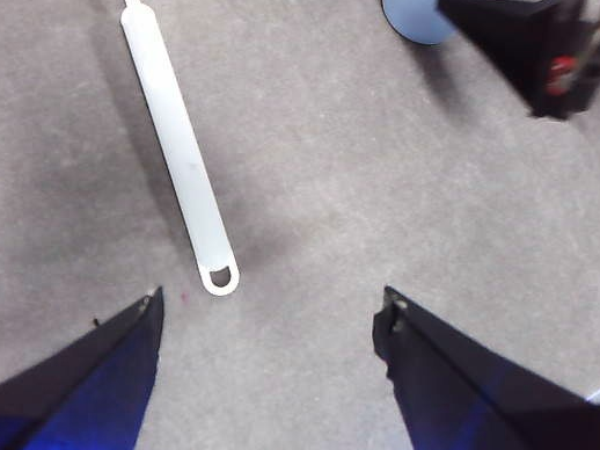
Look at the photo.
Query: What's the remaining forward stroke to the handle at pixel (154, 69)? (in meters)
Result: ~0.182 meters
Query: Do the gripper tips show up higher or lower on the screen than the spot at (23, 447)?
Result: higher
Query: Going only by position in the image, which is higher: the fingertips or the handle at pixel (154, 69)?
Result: the handle at pixel (154, 69)
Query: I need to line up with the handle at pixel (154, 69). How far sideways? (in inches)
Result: 2.6 inches left
